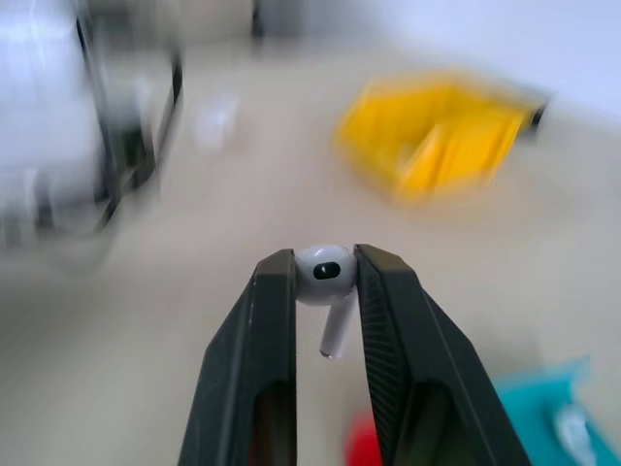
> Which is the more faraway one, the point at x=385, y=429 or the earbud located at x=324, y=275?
That would be the earbud located at x=324, y=275.
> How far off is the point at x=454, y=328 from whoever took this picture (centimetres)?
Looks like 6.6 cm.
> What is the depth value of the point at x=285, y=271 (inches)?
The point at x=285, y=271 sits about 3.1 in away.
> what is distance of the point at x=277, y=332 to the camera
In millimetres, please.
It's 64 mm away.
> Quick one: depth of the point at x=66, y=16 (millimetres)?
Close to 148 mm.
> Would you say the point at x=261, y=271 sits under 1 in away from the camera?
no
